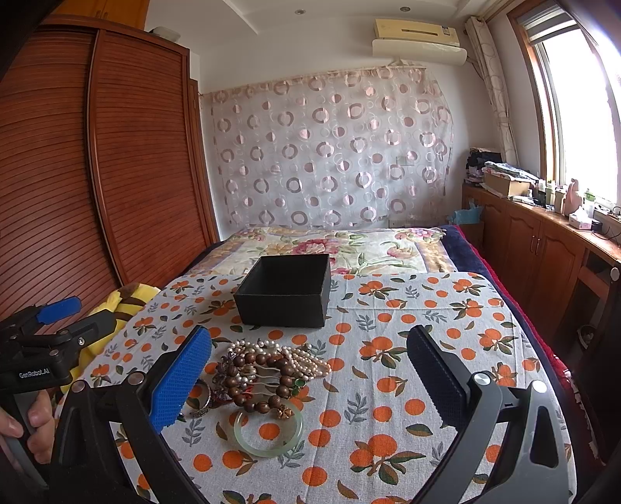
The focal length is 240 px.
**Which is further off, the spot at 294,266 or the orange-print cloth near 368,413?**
The spot at 294,266

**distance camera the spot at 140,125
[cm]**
78.5 cm

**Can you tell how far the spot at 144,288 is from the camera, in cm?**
61.8 cm

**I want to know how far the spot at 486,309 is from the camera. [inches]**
11.5 in

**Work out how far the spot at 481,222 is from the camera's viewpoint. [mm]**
1513 mm

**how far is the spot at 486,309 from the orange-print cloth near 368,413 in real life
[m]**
0.249 m

